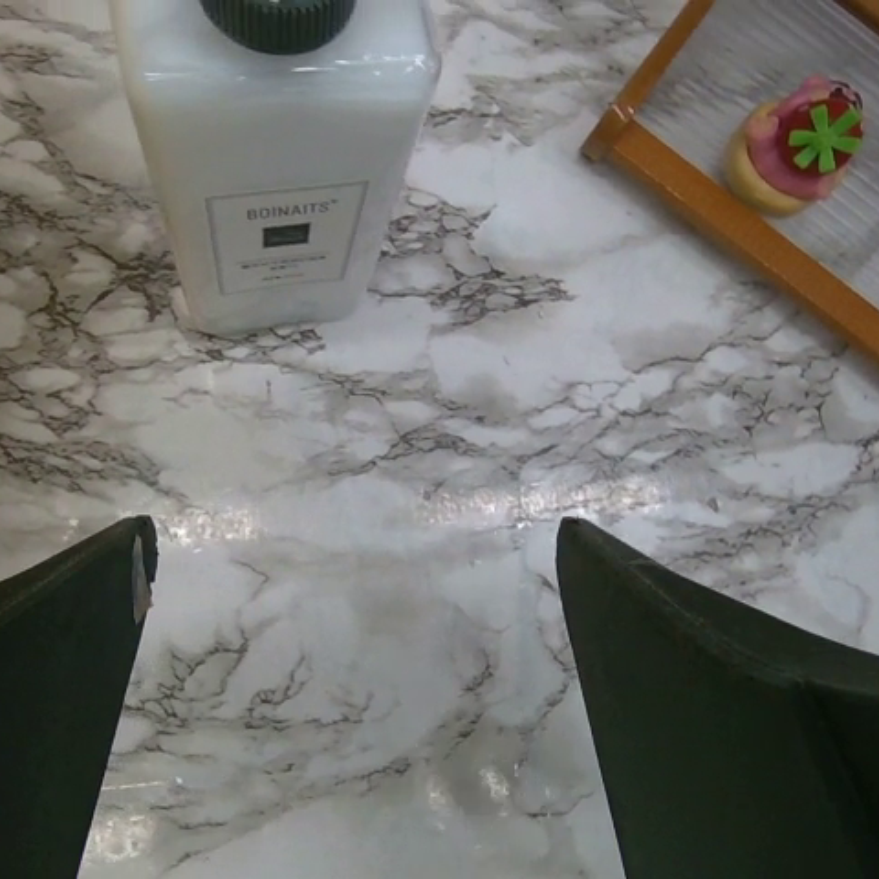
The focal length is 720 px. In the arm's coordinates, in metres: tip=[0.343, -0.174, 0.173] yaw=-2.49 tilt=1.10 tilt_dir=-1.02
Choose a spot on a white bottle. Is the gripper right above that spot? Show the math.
White bottle: at (279, 110)
Where the gripper would land: (302, 574)
Offset right in the picture ≈ -0.018 m
Offset up in the picture ≈ 0.100 m
Picture right, in the arm's axes = (cos(yaw), sin(yaw)) = (cos(-2.49), sin(-2.49)) = (-0.795, -0.606)
Picture up, in the arm's axes = (-sin(yaw), cos(yaw)) = (0.606, -0.795)
Move = offset right × picture right + offset up × picture up = -0.018 × (-0.795, -0.606) + 0.100 × (0.606, -0.795) = (0.075, -0.069) m
Target = tip + move = (0.343, -0.174) + (0.075, -0.069) = (0.418, -0.243) m
Length of the move = √(0.075² + (-0.069)²) = 0.102 m
Lined up (within 0.02 m)? 0.102 ≥ 0.02, so no
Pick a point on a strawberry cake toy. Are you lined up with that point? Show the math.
Strawberry cake toy: at (788, 156)
Where the gripper would land: (302, 574)
Offset right in the picture ≈ 0.206 m
Offset up in the picture ≈ 0.179 m
Picture right, in the arm's axes = (cos(yaw), sin(yaw)) = (cos(-2.49), sin(-2.49)) = (-0.795, -0.606)
Picture up, in the arm's axes = (-sin(yaw), cos(yaw)) = (0.606, -0.795)
Move = offset right × picture right + offset up × picture up = 0.206 × (-0.795, -0.606) + 0.179 × (0.606, -0.795) = (-0.055, -0.267) m
Target = tip + move = (0.343, -0.174) + (-0.055, -0.267) = (0.288, -0.441) m
Length of the move = √((-0.055)² + (-0.267)²) = 0.273 m
Lined up (within 0.02 m)? 0.273 ≥ 0.02, so no
